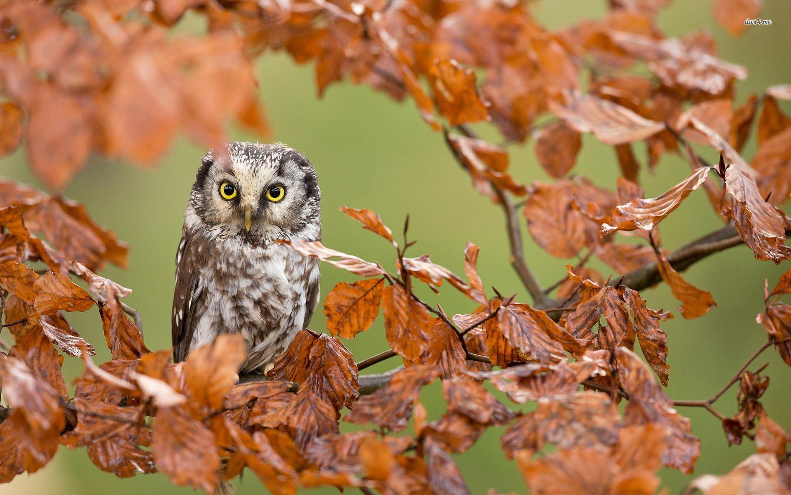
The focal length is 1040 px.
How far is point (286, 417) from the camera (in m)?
0.70
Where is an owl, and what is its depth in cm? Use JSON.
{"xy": [247, 252], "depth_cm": 101.3}
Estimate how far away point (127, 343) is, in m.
0.74
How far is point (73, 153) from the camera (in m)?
0.56
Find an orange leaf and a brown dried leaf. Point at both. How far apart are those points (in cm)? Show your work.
Orange leaf: pixel (604, 119), depth ≈ 87.4 cm
Brown dried leaf: pixel (656, 412), depth ≈ 66.3 cm
Difference in the image plane ≈ 21.4 cm
Depth difference = 87.4 − 66.3 = 21.1 cm
Total distance = √(difference in the image plane² + depth difference²) = √(21.4² + 21.1²) = 30.1 cm
